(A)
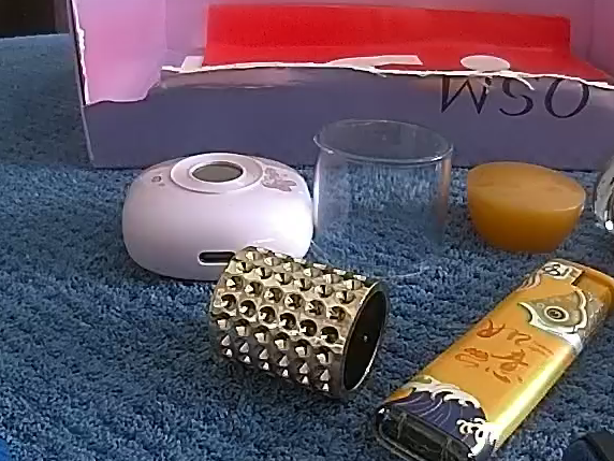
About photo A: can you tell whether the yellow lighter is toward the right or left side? Right.
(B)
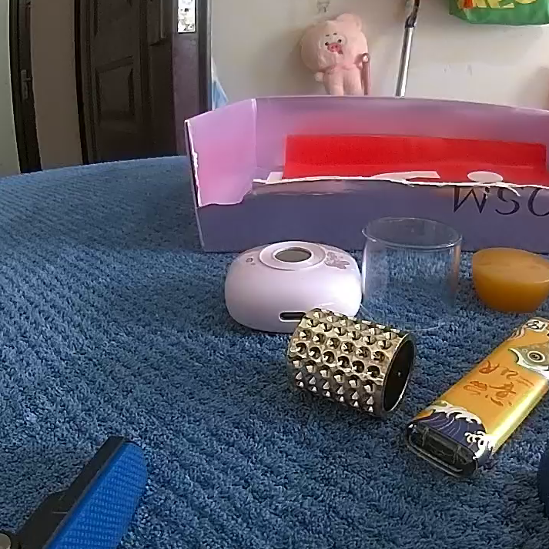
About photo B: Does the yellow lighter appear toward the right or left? Right.
